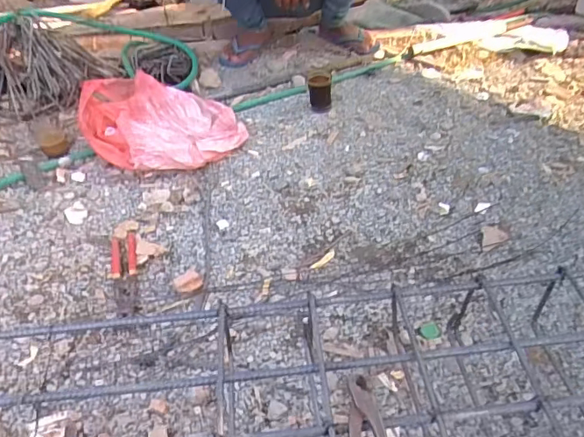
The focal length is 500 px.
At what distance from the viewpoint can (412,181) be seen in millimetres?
1079

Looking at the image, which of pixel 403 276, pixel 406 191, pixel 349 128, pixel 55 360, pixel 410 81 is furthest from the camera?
pixel 410 81

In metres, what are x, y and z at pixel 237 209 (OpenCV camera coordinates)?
(-0.115, -0.020, 1.054)

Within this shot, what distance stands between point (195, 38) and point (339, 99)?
74.2cm

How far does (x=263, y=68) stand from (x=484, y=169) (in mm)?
773

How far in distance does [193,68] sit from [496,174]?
2.925ft

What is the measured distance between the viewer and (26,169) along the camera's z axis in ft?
3.91

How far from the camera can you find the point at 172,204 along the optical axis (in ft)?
3.49

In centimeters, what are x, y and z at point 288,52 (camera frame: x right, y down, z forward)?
(-1.1, -53.1, 158.6)

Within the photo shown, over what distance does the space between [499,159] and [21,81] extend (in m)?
1.28

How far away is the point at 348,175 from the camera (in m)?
1.11

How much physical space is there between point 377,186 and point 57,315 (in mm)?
679

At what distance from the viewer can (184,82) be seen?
142.7 centimetres

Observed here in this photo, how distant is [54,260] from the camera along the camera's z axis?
0.98 metres

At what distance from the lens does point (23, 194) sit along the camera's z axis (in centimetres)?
113.7

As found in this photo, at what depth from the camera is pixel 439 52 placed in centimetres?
150.9

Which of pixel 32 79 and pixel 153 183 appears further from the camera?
pixel 32 79

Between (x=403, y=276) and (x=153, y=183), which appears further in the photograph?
(x=153, y=183)

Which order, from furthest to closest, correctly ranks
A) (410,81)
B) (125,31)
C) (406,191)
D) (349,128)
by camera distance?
1. (125,31)
2. (410,81)
3. (349,128)
4. (406,191)

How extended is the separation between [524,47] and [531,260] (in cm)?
82.5

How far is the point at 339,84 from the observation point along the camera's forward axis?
142.5 cm

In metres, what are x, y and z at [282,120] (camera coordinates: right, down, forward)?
(-0.025, -0.259, 1.305)

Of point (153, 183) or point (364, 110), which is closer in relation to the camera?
point (153, 183)
